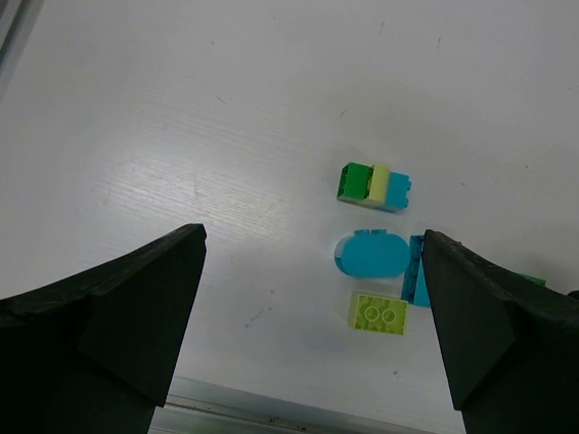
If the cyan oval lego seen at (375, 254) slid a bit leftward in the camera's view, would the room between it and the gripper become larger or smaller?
smaller
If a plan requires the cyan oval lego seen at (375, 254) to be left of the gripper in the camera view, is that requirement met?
no
